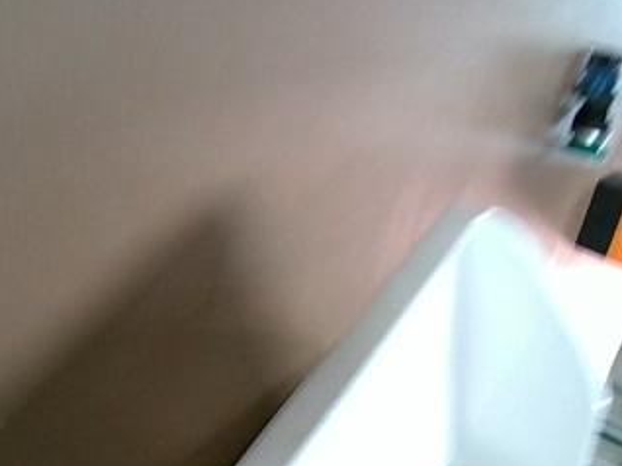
The spot at pixel <302, 75>: less than 17 cm from camera? -> nope
The spot at pixel <355, 42>: less than 15 cm from camera? -> nope
The spot at pixel <540, 136>: less than 30 cm from camera? -> nope
The spot at pixel <548, 55>: less than 38 cm from camera? -> nope
The spot at pixel <331, 402>: less than 30 cm from camera? -> yep
The spot at pixel <75, 416>: less than 40 cm from camera? -> yep
